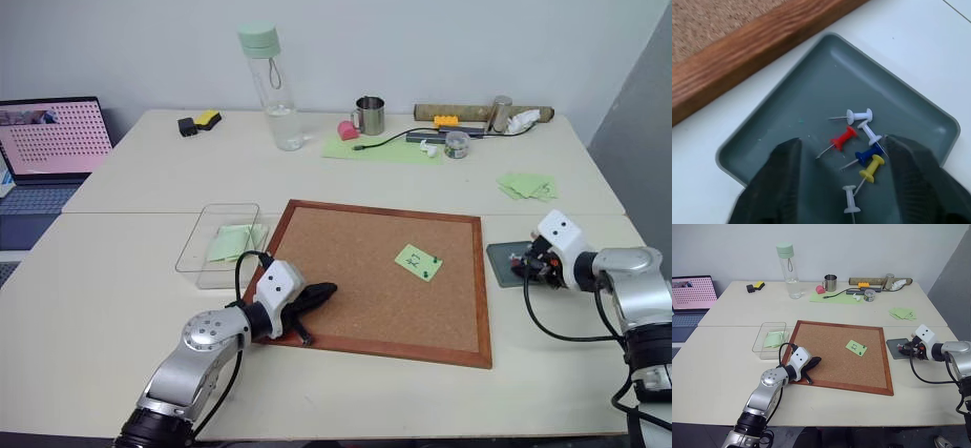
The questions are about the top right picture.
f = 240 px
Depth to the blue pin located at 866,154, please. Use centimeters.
12 centimeters

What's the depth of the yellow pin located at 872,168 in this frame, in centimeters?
12 centimeters

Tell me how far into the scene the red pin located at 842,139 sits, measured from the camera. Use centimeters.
12 centimeters

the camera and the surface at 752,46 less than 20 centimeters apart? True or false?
True

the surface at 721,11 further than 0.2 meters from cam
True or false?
False

